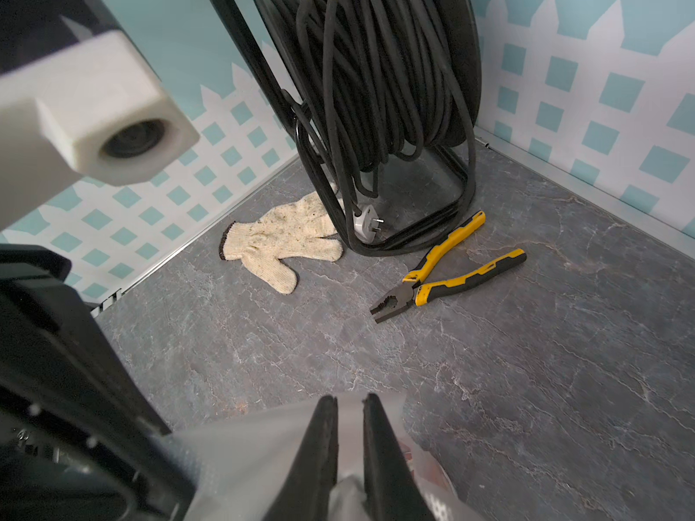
- Calculate the distance from point (x=536, y=146) to point (x=685, y=61). Use mm. Number only.
= 164
- Length of the straight line joining point (x=210, y=408) and point (x=567, y=55)? Use mm. Number only.
= 542
- What depth would a depth sensor at the camera report for point (x=141, y=80)? Use mm. Number only.
= 73
